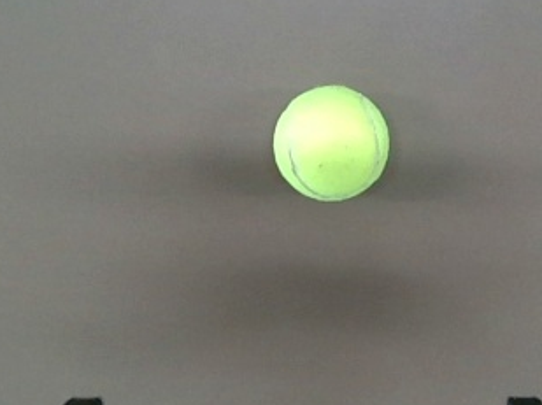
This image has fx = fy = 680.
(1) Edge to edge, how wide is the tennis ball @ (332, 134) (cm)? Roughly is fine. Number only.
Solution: 6
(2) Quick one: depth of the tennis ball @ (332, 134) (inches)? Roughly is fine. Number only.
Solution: 15
